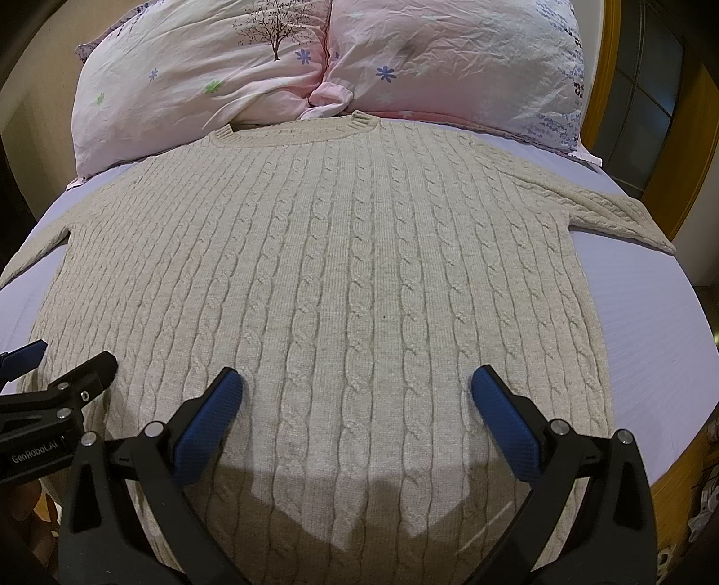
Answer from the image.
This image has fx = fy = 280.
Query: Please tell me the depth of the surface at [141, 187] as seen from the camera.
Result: 23.6 centimeters
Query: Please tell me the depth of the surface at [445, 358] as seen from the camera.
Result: 11.8 centimeters
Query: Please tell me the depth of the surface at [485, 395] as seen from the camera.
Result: 9.5 centimeters
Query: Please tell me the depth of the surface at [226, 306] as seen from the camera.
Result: 13.5 centimeters
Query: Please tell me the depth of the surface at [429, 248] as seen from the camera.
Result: 16.0 centimeters
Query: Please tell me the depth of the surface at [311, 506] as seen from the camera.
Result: 8.1 centimeters
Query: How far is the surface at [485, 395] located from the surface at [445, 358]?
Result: 2.7 centimeters
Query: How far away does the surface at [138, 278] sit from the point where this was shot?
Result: 14.8 centimeters
